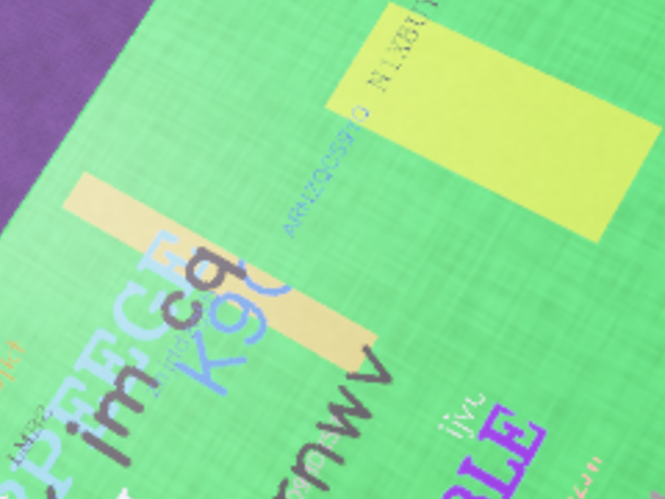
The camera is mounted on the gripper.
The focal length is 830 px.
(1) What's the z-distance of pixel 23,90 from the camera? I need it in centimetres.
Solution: 129.8 cm
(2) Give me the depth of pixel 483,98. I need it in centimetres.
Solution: 25.3 cm
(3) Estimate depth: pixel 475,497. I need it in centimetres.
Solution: 21.9 cm
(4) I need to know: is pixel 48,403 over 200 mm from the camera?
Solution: Yep
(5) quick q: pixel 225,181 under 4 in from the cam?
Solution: Nope
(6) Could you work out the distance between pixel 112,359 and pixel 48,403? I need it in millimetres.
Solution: 23 mm
